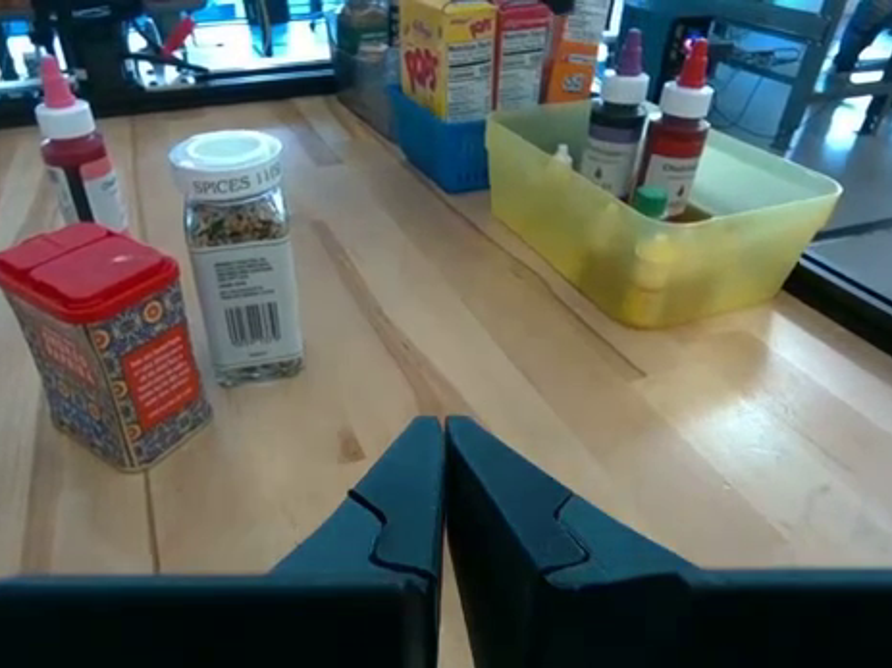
**Question:** In this image, would the red paprika tin at pixel (99, 347) be right or left of the spice jar at pixel (239, 251)?
**Answer:** Left.

**Question:** Is the spice jar at pixel (239, 251) more than 3.9 inches wide? (yes/no)
**Answer:** No.

